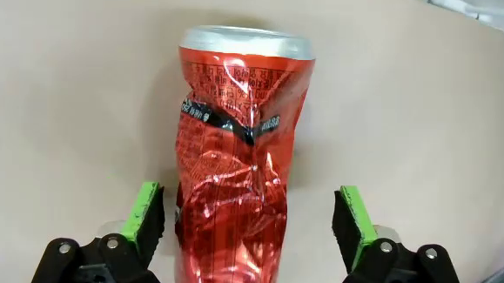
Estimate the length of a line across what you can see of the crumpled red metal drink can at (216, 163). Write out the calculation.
True span: about 4.3 cm
Edges: (177, 162), (290, 167)
Span in the image = sqrt((290 - 177)^2 + (167 - 162)^2) = 113 px
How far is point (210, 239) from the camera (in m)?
0.113
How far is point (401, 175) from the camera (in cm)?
18.5
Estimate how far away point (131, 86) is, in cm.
14.2
